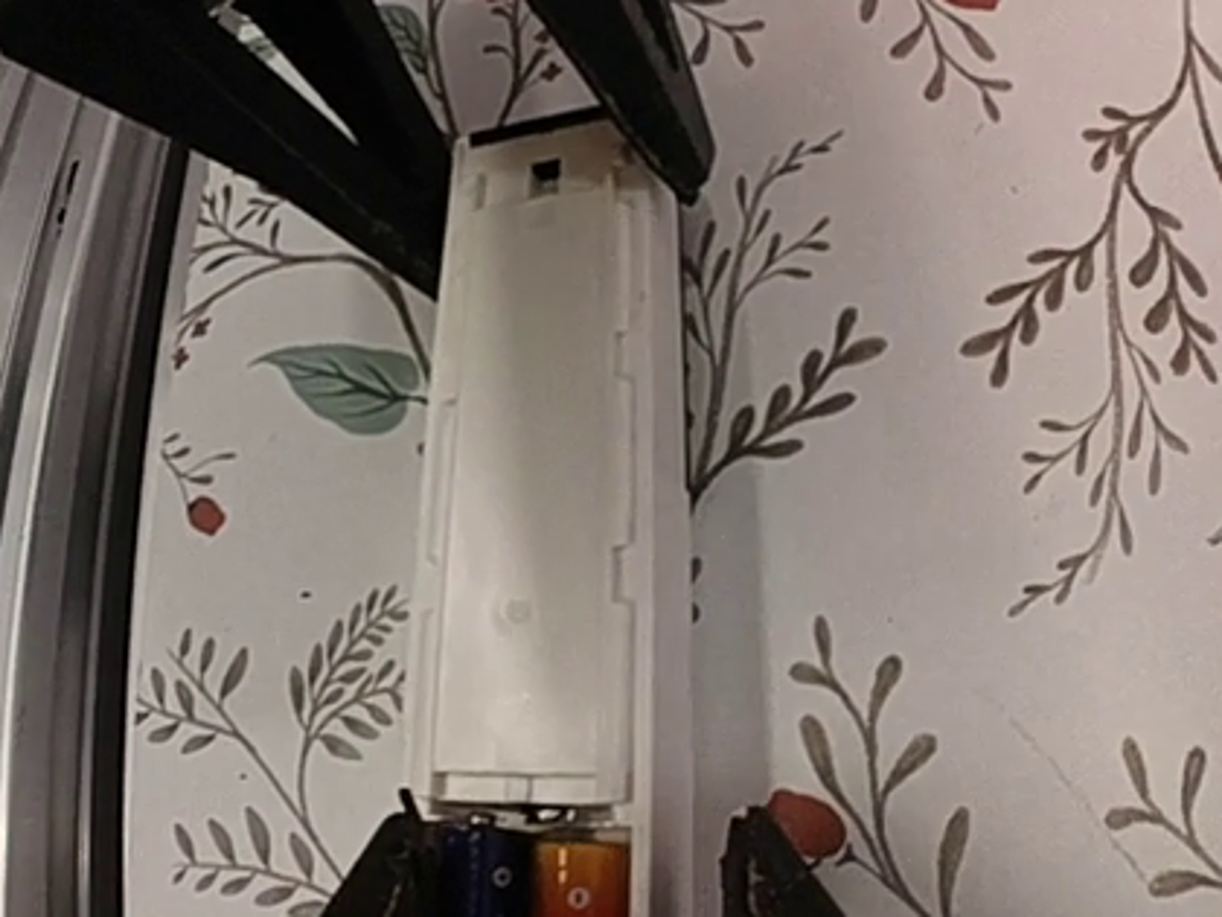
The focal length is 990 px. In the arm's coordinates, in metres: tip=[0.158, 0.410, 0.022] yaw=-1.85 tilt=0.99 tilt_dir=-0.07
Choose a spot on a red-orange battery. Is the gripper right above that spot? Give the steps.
Red-orange battery: at (580, 889)
Spot straight below the gripper: (575, 850)
Error right in the image ≈ 0.002 m
Error up in the image ≈ -0.004 m
Image right, in the arm's axes = (cos(yaw), sin(yaw)) = (cos(-1.85), sin(-1.85)) = (-0.276, -0.961)
Image up, in the arm's axes = (-sin(yaw), cos(yaw)) = (0.961, -0.276)
Move = error right * image right + error up * image up = 0.002 * (-0.276, -0.961) + (-0.004) * (0.961, -0.276) = (-0.004, -0.001) m
New position = tip + move = (0.158, 0.410) + (-0.004, -0.001) = (0.154, 0.409) m
Length of the move = sqrt((-0.004)^2 + (-0.001)^2) = 0.004 m
Lined up (within 0.02 m)? 0.004 < 0.02, so yes
